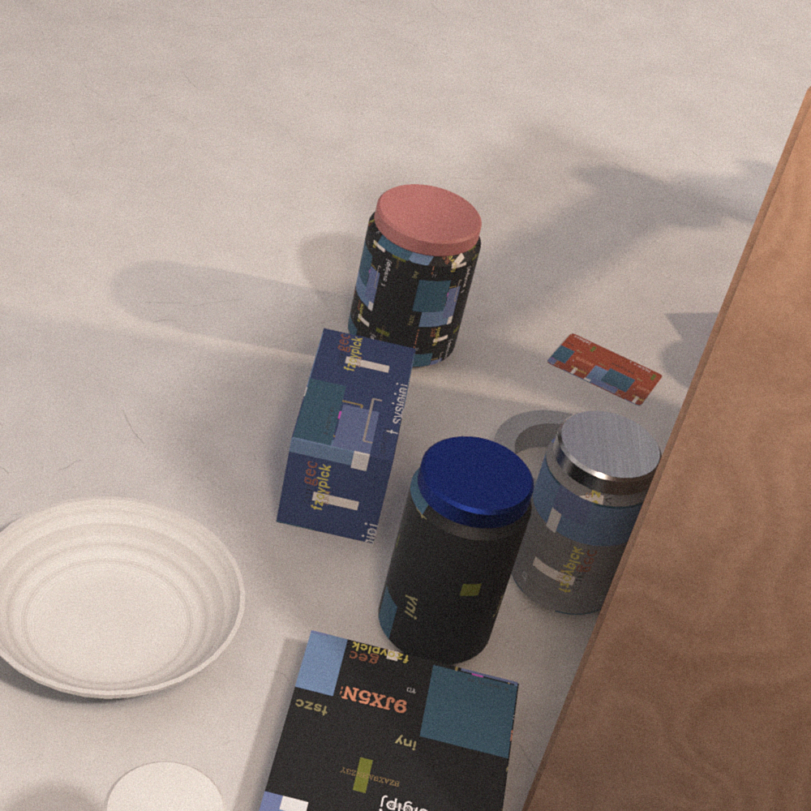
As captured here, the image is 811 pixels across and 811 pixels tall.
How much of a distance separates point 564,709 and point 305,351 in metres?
0.52

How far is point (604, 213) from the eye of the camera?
4.650 ft

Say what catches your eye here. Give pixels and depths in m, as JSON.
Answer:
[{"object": "jar", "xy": [585, 510], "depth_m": 0.922}]

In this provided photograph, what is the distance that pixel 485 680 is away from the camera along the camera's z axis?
34.86 inches

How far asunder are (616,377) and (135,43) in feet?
2.12

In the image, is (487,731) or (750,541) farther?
(487,731)

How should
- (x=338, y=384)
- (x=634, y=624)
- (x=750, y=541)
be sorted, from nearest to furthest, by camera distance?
1. (x=750, y=541)
2. (x=634, y=624)
3. (x=338, y=384)

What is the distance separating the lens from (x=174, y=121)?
139.9 cm

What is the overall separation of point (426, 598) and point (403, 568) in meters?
0.02

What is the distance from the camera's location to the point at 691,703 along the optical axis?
655 millimetres

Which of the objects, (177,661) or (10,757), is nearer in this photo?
(10,757)

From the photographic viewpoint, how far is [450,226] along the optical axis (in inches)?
43.60

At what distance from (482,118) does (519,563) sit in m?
0.68

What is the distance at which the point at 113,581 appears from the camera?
36.50 inches

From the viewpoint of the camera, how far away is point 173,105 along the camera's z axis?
1422mm

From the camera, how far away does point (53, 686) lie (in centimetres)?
82.0

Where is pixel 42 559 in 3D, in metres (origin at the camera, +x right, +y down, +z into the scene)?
(-0.228, 0.097, 0.918)

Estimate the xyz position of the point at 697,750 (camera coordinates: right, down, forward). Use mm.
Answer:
(134, 158, 667)
